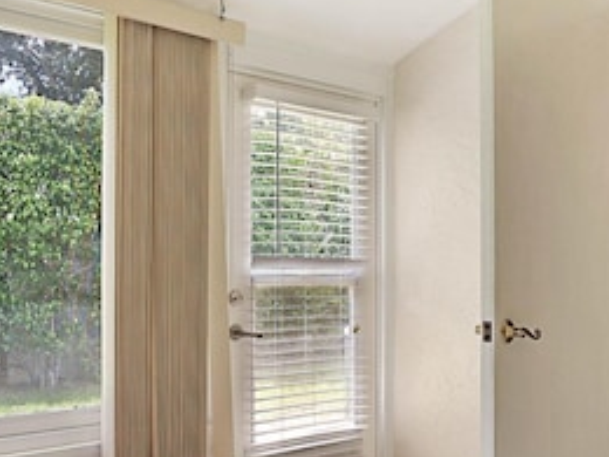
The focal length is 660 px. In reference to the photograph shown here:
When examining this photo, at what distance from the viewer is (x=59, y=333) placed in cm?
230

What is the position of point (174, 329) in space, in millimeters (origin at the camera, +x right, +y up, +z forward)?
(-479, -371, 2368)

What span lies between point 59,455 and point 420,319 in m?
1.72

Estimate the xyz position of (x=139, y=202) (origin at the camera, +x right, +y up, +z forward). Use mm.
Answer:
(-583, 87, 2291)

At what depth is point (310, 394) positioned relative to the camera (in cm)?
289

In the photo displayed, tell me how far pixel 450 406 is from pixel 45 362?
177 centimetres

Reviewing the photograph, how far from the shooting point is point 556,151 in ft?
7.01

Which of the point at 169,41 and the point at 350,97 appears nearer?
the point at 169,41

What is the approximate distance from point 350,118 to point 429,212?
22.4 inches

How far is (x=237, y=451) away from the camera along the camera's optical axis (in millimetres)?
2660

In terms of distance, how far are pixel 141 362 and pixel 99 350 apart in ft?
0.69

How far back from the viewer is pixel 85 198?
238 centimetres

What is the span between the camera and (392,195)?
3.28m

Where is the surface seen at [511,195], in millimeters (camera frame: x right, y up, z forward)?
(578, 87, 1937)

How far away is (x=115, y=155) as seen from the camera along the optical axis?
2244mm

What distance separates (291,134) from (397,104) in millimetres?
679

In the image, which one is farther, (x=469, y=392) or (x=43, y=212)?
(x=469, y=392)

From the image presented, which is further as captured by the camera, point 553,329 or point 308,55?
point 308,55

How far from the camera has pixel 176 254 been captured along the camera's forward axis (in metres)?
2.39

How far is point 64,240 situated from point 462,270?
1.69m

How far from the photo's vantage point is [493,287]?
73.3 inches
